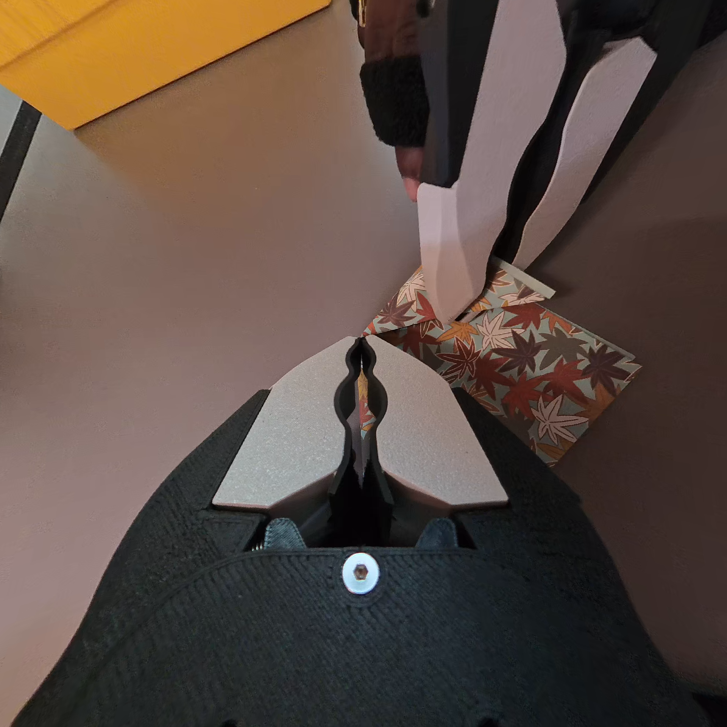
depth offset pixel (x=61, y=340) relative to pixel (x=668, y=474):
112 millimeters
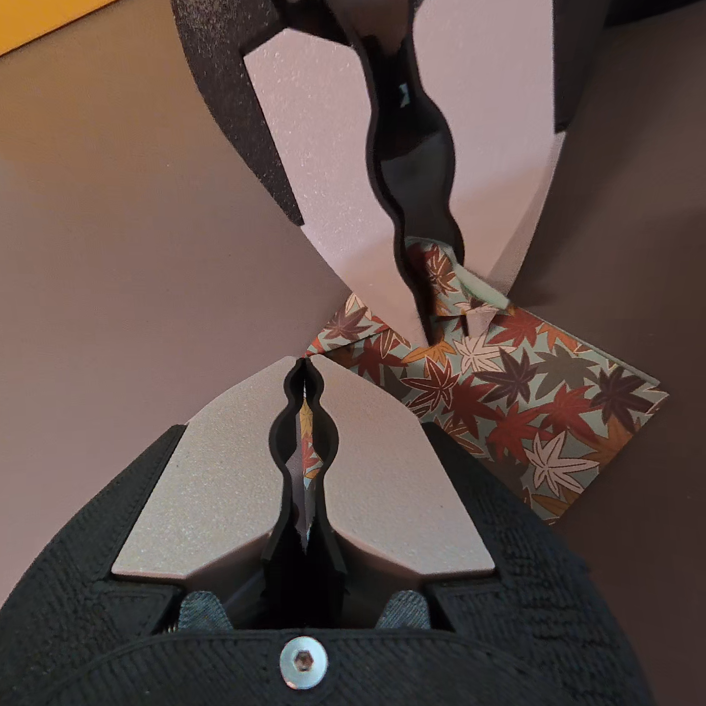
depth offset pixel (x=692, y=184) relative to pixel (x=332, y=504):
72 millimeters
